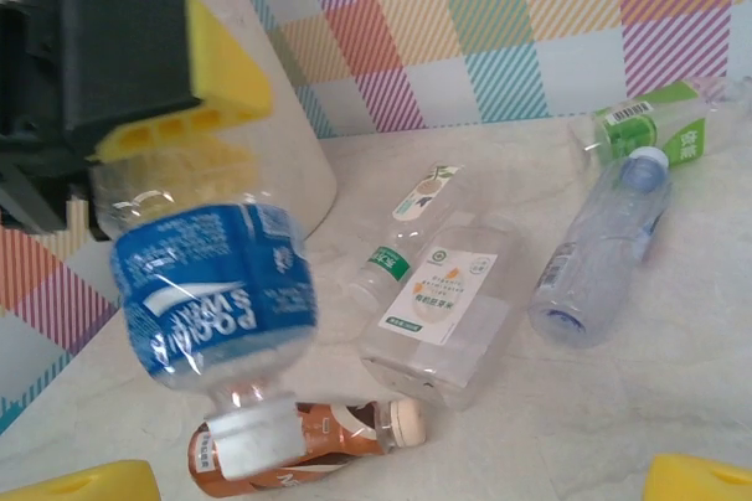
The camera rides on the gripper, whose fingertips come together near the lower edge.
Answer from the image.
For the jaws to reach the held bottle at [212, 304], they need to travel 6 cm to the left, 0 cm up and 7 cm forward.
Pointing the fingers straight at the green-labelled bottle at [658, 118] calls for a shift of 21 cm to the right and 3 cm up.
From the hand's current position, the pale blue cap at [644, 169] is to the right.
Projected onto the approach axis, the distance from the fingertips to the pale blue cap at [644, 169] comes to 32 cm.
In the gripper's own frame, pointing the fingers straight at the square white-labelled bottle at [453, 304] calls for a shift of 4 cm to the right and 9 cm down.
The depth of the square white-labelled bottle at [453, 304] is 35 cm.
